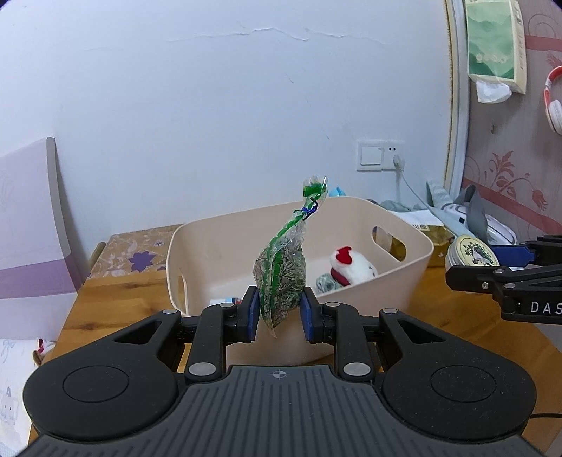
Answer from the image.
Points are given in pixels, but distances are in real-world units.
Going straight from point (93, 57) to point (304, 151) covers 58.8 cm.
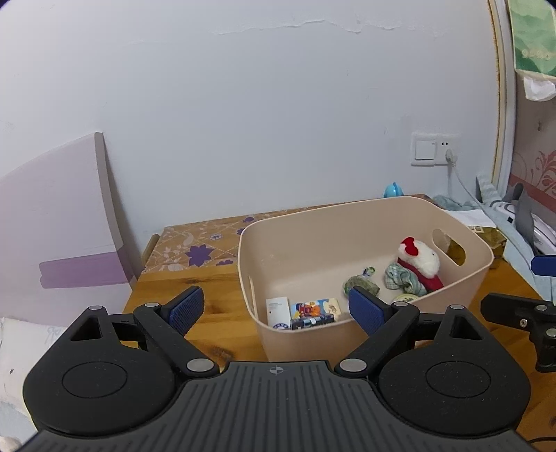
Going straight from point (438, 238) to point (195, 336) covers 39.4 cm.
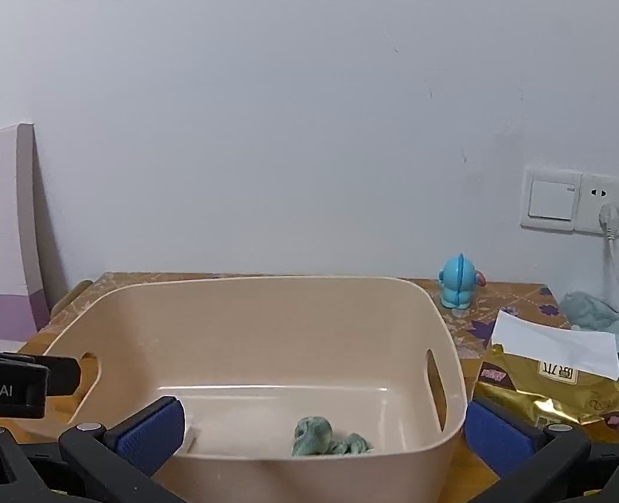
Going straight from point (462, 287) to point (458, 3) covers 37.8 cm.
